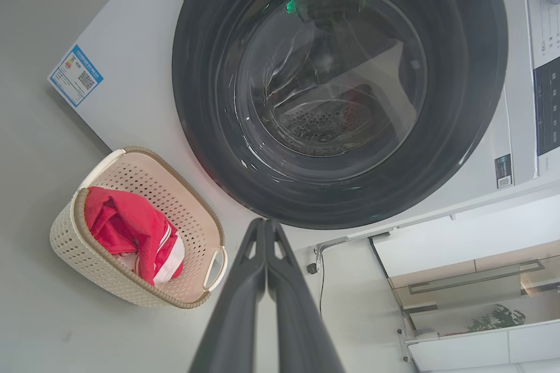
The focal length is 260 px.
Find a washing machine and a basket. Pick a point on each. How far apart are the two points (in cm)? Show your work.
Washing machine: at (346, 115), depth ≈ 43.6 cm
Basket: at (132, 171), depth ≈ 47.5 cm
Gap across the image ≈ 39.5 cm
Depth gap = 47.5 - 43.6 = 3.9 cm
Total distance = √(gap across the image² + depth gap²) = √(39.5² + 3.9²) = 39.7 cm
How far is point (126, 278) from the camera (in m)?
0.33
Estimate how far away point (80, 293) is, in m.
0.40
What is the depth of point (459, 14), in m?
0.30
